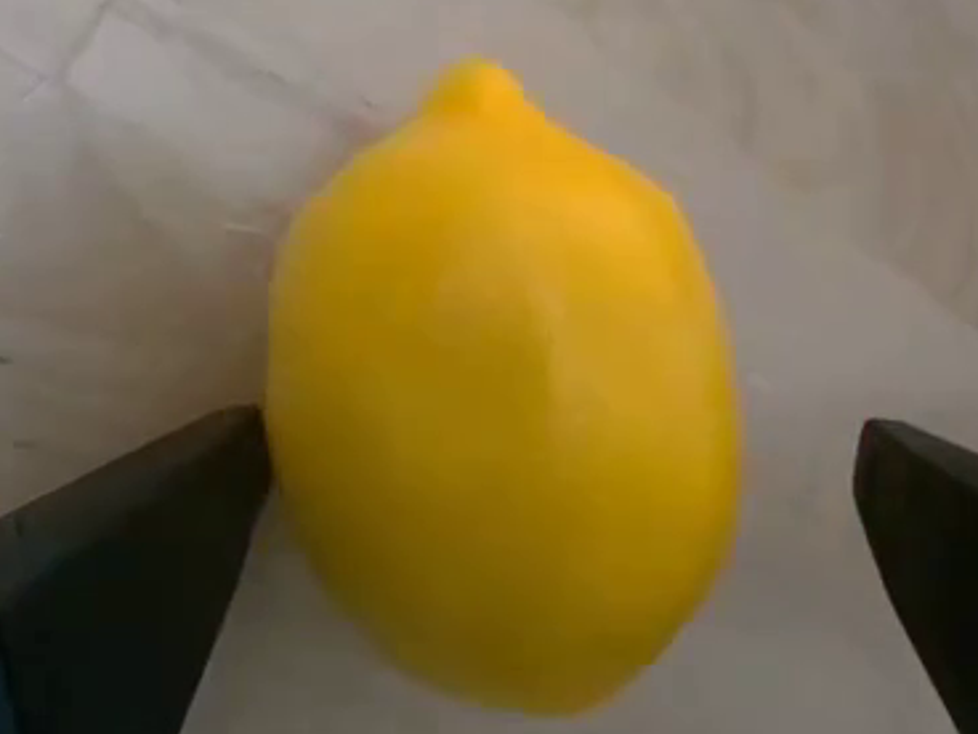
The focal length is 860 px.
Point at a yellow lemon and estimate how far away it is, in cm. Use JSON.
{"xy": [508, 389], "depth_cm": 8.4}
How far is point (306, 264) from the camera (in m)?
0.094
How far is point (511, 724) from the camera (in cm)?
13.6
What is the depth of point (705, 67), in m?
0.145
